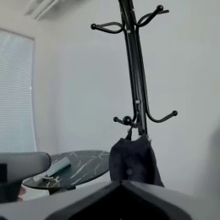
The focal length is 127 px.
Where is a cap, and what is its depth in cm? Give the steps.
Position in the image: (133, 159)
Endpoints: (109, 160), (156, 160)
Size in the image = 156 - 109 = 47 px
Real size ~ 11.9 cm
Distance = focal length * real size / size in the image = 127 * 11.9 / 47 = 32.2 cm
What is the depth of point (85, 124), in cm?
141.9
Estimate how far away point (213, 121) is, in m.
0.786
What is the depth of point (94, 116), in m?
1.352
